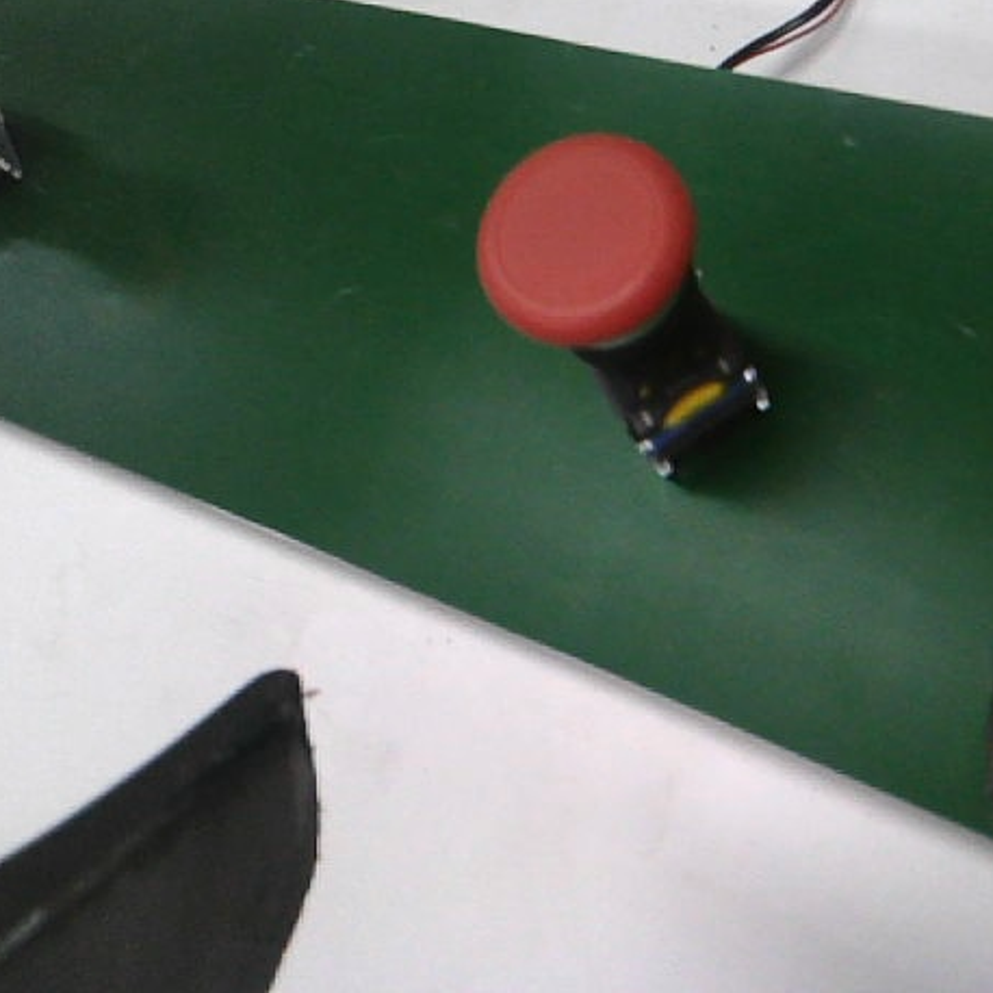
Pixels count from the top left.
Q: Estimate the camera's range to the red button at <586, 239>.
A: Estimated at 6.9 inches.
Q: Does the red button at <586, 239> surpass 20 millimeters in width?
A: Yes
